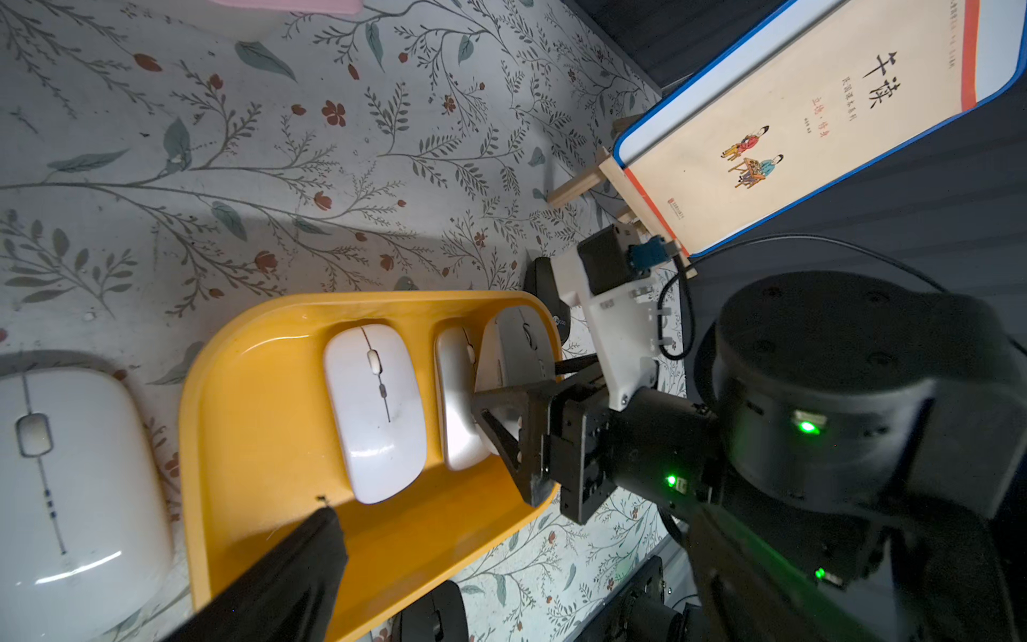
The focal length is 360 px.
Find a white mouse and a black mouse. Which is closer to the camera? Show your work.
White mouse: at (369, 366), depth ≈ 22.9 cm
Black mouse: at (433, 620), depth ≈ 25.9 cm
Compare the depths: 22.9 < 25.9
Closer: white mouse
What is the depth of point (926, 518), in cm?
12.1
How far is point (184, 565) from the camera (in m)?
0.184
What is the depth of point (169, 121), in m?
0.190
